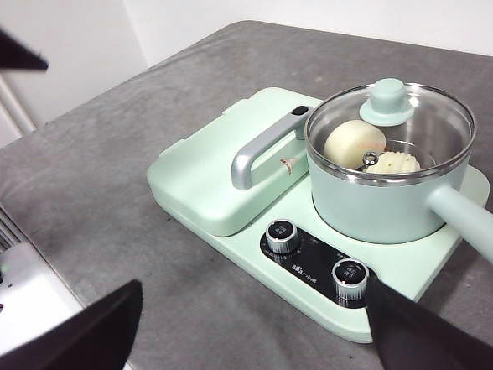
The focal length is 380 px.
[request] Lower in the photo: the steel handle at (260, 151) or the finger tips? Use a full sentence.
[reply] The finger tips are lower in the photo.
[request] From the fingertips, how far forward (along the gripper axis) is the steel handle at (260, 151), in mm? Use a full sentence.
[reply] Looking down the gripper's axis, the fingertips are behind the steel handle at (260, 151) by 310mm.
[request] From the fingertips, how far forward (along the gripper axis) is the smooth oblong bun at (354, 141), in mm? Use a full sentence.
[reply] Looking down the gripper's axis, the fingertips are behind the smooth oblong bun at (354, 141) by 296mm.
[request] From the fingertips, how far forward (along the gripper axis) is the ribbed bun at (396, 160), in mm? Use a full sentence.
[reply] Looking down the gripper's axis, the fingertips are behind the ribbed bun at (396, 160) by 248mm.
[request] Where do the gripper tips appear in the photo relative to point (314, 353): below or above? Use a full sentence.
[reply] The gripper tips appear above point (314, 353) in the photo.
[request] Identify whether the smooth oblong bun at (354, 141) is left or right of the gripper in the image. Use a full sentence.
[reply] Measured against the claw, the smooth oblong bun at (354, 141) lies right.
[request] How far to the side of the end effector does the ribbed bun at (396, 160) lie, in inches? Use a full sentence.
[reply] The lateral shift required before the jaws line up with the ribbed bun at (396, 160) is 5.4in right.
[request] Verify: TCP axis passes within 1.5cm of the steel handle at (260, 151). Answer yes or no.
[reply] no
